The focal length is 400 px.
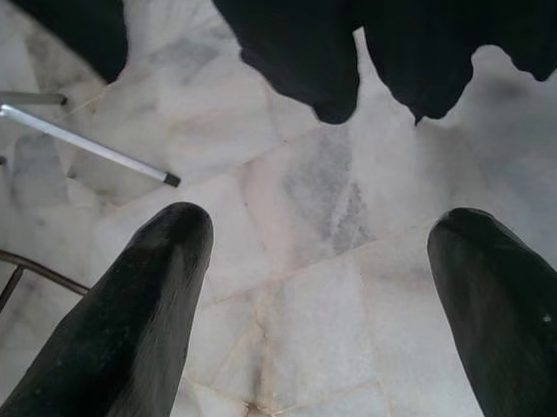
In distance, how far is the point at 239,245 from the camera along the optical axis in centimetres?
83.4

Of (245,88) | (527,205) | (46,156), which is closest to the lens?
(527,205)

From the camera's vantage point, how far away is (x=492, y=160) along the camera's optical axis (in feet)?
2.098

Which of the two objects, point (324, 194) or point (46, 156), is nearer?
point (324, 194)

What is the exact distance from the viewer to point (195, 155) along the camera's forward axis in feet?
2.956

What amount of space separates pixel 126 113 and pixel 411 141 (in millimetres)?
696

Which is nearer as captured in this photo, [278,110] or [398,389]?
[398,389]

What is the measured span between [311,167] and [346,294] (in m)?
0.254

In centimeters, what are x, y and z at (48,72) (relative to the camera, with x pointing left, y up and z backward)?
(65.9, 39.1, -115.3)

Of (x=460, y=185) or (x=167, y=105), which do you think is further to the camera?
(x=167, y=105)

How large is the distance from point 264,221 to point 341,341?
0.276m

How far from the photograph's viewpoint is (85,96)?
107.2 cm

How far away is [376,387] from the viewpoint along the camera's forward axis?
689mm

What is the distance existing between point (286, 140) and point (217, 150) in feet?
0.545

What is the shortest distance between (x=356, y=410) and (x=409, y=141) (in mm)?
491

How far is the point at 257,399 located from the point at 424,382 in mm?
327

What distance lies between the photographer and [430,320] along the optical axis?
2.163 feet

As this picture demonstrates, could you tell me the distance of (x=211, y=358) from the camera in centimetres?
84.0

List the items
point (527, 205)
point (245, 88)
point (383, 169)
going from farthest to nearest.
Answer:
1. point (245, 88)
2. point (383, 169)
3. point (527, 205)

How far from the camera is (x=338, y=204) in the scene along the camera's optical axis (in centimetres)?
75.1

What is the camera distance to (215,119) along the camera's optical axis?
0.887 m

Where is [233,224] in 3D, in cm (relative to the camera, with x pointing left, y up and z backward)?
(9.2, -3.3, -84.4)

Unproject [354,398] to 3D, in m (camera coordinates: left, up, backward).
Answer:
(-0.138, -0.341, -0.704)
